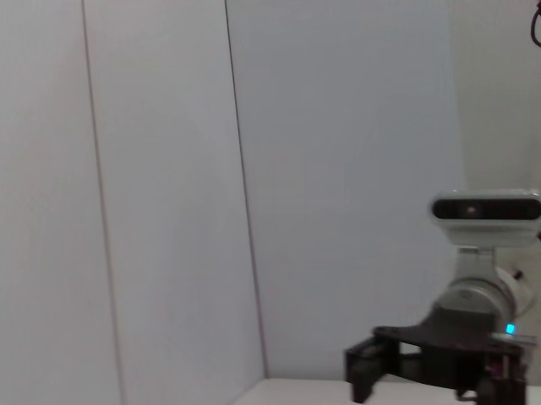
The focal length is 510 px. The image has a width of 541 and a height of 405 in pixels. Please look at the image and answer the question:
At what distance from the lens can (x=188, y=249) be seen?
75.8cm

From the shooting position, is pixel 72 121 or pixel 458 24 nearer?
pixel 72 121

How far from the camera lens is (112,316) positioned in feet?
1.927

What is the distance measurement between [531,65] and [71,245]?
95.7cm

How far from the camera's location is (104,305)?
57.8 centimetres

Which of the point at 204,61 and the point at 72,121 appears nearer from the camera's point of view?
the point at 72,121

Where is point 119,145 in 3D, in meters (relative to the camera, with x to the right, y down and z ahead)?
(-0.180, -0.074, 0.640)

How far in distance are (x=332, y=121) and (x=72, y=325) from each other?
1.913 ft

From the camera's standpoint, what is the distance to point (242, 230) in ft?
3.071

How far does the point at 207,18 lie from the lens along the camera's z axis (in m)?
0.921

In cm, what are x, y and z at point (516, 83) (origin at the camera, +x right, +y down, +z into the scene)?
(51.3, -24.7, 106.0)

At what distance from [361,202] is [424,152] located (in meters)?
0.137

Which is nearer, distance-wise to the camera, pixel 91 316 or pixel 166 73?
pixel 91 316

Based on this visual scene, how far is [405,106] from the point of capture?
2.931 ft

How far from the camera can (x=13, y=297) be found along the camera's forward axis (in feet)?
1.540

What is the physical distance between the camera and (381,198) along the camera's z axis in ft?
2.959

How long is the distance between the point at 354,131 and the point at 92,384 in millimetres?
598

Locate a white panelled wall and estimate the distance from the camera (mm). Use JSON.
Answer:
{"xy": [170, 169], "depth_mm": 742}
